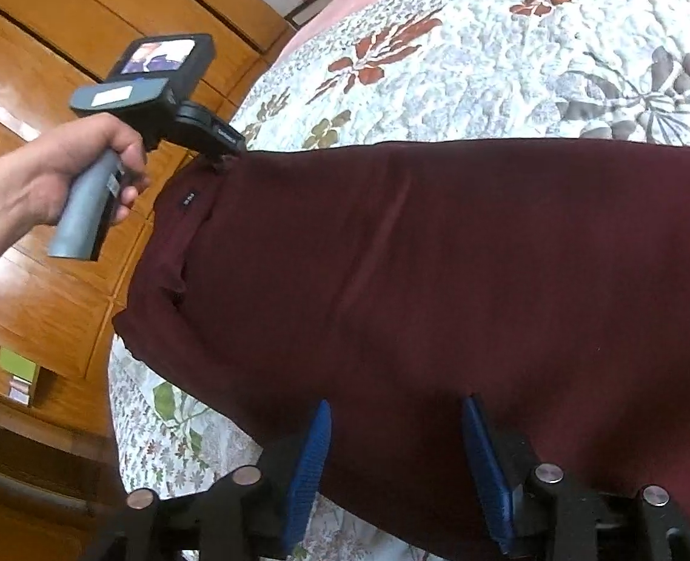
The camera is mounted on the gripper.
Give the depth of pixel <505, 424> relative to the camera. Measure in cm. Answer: About 10.1 cm
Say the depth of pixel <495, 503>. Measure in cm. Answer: About 6.6 cm
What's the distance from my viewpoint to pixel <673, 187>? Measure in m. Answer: About 0.088 m
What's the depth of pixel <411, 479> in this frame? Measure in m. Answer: About 0.113 m
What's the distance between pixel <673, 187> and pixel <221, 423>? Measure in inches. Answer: About 10.3 in
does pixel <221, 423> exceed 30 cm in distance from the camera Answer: No
